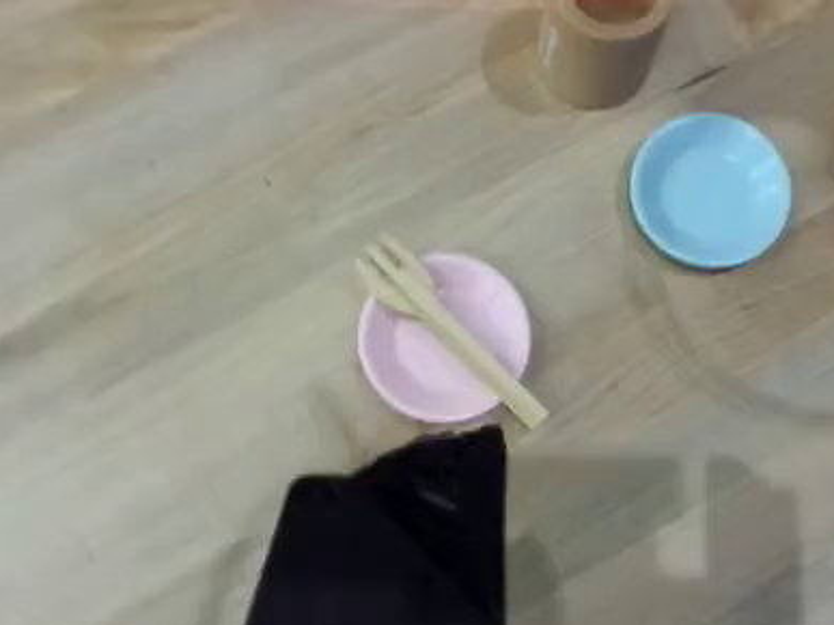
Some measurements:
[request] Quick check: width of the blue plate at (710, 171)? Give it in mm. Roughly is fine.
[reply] 79 mm
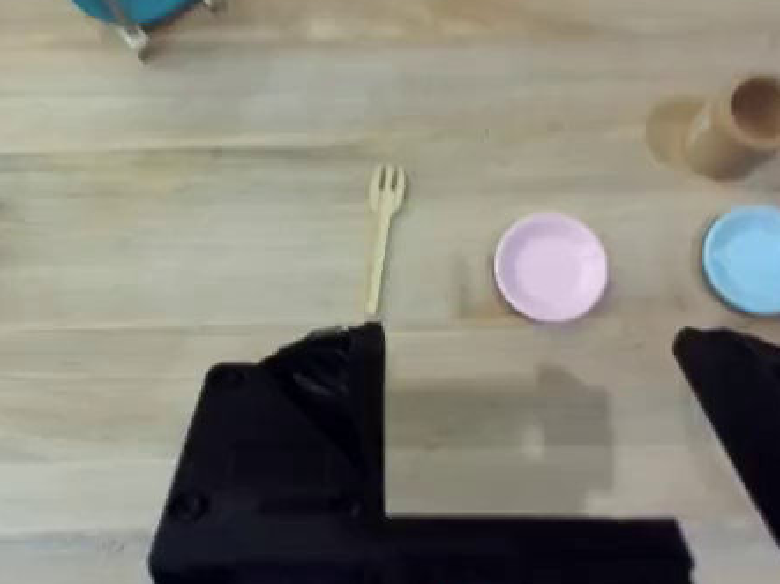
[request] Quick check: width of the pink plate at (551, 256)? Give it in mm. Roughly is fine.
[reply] 79 mm
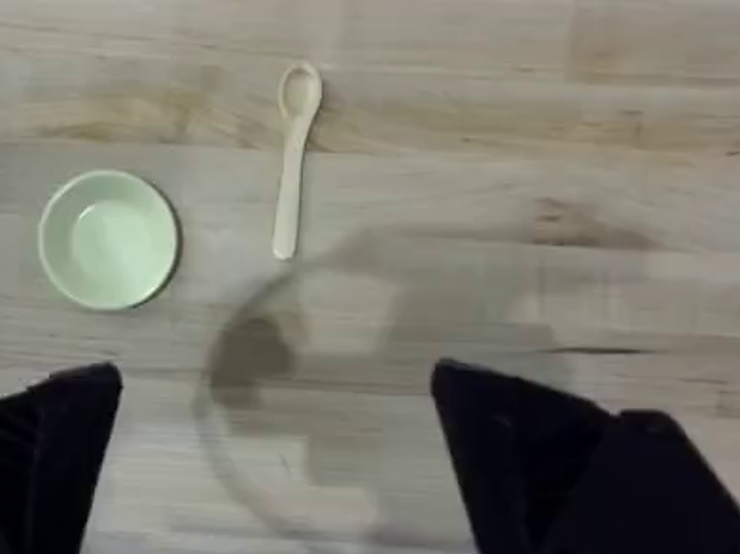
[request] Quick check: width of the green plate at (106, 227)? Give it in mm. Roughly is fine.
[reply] 80 mm
